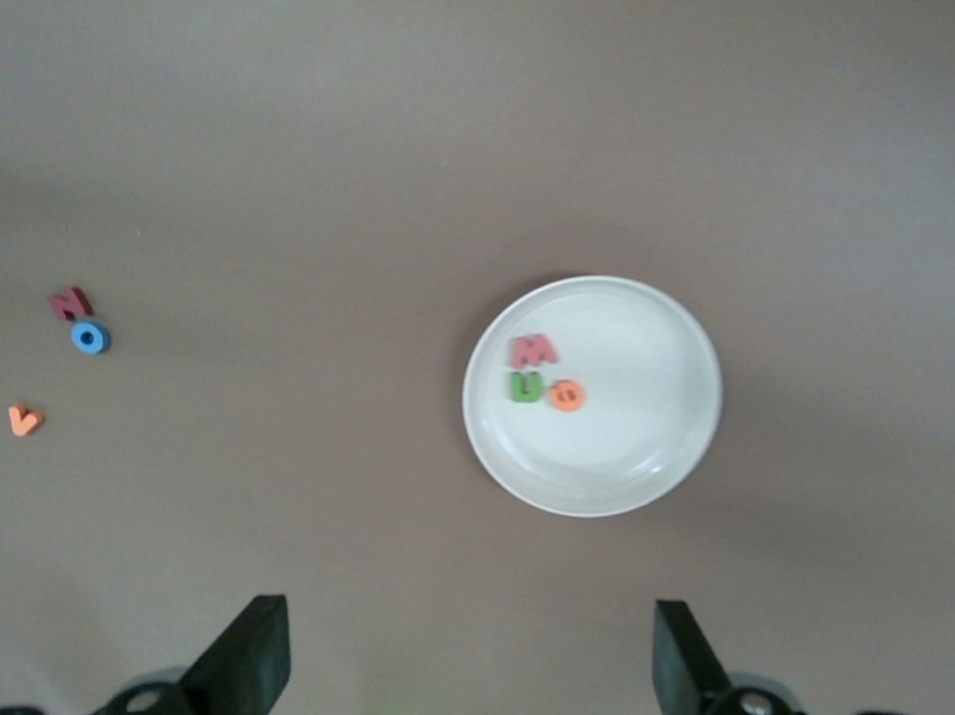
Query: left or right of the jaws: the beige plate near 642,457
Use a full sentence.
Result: The beige plate near 642,457 lies to the gripper's right.
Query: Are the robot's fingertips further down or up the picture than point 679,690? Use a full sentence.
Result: In the picture, the robot's fingertips appear further up.
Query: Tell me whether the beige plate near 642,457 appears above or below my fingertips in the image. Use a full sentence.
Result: The beige plate near 642,457 appears above the fingertips in the image.
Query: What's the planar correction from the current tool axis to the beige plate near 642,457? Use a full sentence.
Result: To center the beige plate near 642,457 on the tool axis, the gripper moves 118 mm right and 39 mm down.
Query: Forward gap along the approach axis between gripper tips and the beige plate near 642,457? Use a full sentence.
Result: Ignoring sideways offset, the beige plate near 642,457 is ahead of the fingertips along the tool axis by 347 mm.
